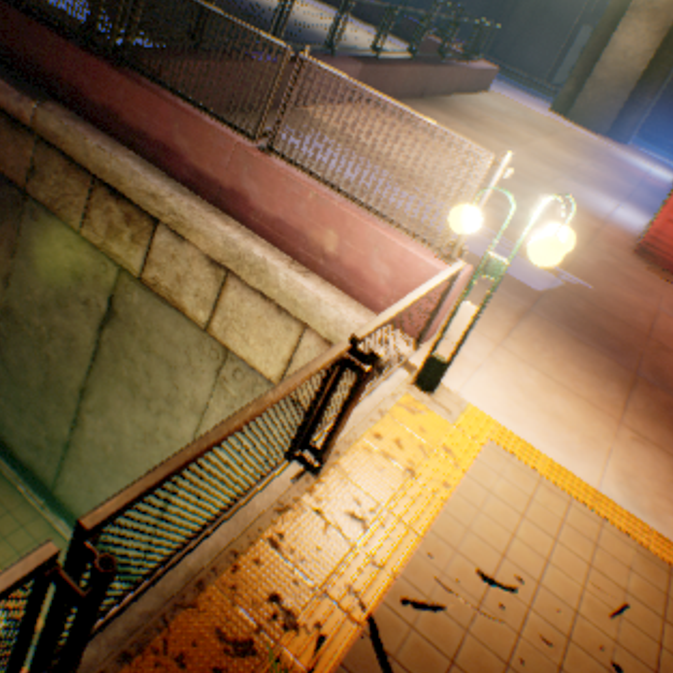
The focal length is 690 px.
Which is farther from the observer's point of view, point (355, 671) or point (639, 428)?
point (639, 428)

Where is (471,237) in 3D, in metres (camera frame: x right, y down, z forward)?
(2.12, -1.64, 11.12)

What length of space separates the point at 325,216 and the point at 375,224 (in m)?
0.58

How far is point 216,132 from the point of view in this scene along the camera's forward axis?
7882 millimetres

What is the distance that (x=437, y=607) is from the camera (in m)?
4.91

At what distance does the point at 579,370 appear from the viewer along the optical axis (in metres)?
8.69

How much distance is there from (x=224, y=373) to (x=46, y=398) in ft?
12.5

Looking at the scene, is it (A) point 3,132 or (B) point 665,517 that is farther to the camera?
(A) point 3,132

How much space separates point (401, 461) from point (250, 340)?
120 inches

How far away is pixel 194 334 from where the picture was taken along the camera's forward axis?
883 cm

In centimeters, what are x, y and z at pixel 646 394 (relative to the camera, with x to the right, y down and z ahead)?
(370, 62, 889)

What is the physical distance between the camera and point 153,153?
27.7 ft

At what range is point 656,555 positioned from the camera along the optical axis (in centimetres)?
637

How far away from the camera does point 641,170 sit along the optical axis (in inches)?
889

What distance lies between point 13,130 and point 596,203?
12.9m

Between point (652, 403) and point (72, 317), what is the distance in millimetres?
7799

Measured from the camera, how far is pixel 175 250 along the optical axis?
8.49 metres

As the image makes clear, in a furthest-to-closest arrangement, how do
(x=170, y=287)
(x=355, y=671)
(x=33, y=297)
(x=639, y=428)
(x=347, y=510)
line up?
(x=33, y=297), (x=170, y=287), (x=639, y=428), (x=347, y=510), (x=355, y=671)

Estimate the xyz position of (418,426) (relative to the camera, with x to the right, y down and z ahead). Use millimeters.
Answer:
(700, 761, 6421)

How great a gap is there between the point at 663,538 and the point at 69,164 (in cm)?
799

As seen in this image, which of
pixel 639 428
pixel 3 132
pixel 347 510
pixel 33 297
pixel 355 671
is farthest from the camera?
pixel 33 297

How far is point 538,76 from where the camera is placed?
36.1 meters

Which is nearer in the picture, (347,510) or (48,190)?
(347,510)
